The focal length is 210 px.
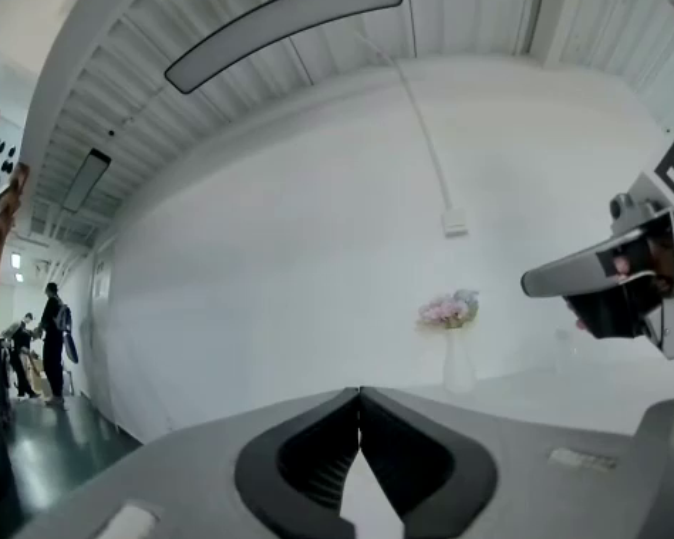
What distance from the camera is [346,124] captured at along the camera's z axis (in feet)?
3.53

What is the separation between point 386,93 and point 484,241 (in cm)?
103.5

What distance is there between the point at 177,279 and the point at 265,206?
79.0 centimetres

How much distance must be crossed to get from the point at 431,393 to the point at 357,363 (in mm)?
292

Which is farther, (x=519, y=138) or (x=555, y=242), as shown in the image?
(x=519, y=138)

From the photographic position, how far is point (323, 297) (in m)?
0.88

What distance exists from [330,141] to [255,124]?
73.4cm

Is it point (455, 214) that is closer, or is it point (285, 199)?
point (455, 214)

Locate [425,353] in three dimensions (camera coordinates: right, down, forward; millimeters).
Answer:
(312, 299, 689)

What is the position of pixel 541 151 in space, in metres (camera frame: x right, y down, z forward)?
(0.936, -0.580, 0.684)

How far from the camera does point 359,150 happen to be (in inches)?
39.37

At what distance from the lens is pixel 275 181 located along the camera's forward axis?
1.14 metres

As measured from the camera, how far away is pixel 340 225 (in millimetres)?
930

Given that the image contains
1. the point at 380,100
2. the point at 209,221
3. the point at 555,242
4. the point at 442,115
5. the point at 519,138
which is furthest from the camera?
the point at 209,221

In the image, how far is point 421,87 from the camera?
985 mm

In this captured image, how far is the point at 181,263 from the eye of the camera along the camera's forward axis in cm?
128.5

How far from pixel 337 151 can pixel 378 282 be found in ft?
2.35

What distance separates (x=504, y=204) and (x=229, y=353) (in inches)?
55.89

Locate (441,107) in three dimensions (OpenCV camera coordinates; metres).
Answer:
(0.526, -0.869, 0.909)

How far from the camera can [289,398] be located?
826 millimetres

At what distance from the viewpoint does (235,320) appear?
101.5 cm

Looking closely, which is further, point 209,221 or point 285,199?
point 209,221

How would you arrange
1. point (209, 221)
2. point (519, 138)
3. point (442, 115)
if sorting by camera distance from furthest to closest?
1. point (209, 221)
2. point (442, 115)
3. point (519, 138)
